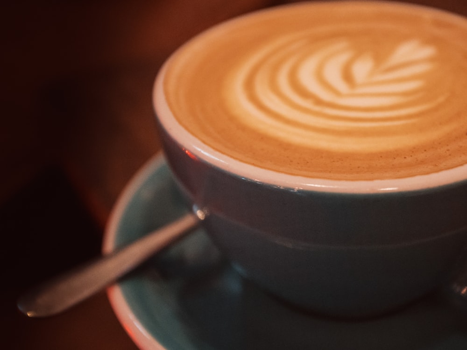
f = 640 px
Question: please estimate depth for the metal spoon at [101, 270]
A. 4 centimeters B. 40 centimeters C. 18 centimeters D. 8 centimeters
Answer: C. 18 centimeters

